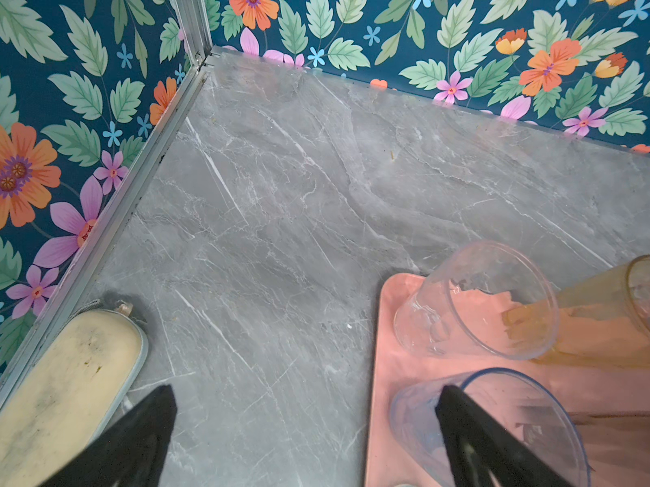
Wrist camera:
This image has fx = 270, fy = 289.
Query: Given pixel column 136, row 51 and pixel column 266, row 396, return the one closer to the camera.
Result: Pixel column 266, row 396.
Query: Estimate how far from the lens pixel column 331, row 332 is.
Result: 31.3 cm.
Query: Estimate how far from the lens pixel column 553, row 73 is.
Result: 46.7 cm.
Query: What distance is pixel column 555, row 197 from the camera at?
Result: 44.8 cm.
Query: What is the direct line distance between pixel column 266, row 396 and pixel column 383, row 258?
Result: 20.5 cm.
